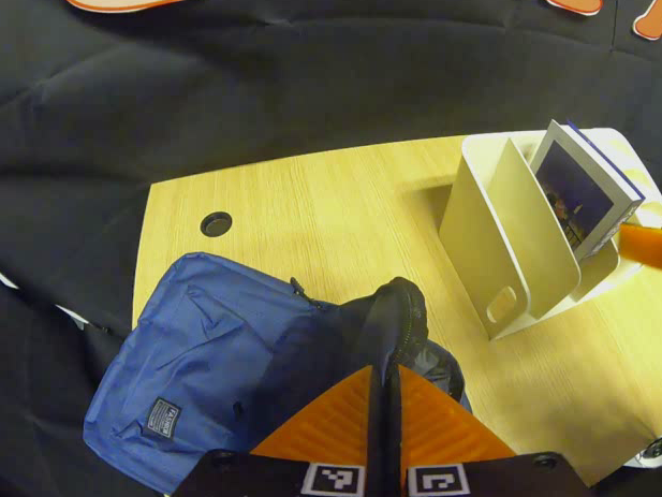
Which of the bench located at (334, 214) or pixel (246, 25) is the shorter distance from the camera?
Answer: pixel (246, 25)
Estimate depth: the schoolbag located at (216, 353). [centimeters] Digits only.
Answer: 34.8
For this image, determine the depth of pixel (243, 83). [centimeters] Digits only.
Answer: 44.1
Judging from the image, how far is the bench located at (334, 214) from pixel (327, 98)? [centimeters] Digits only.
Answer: 22.4
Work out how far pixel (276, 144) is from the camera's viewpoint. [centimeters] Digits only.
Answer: 60.1
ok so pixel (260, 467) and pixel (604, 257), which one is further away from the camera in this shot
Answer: pixel (604, 257)
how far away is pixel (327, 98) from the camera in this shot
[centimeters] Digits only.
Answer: 51.1
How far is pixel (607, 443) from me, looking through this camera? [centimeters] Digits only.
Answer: 31.2
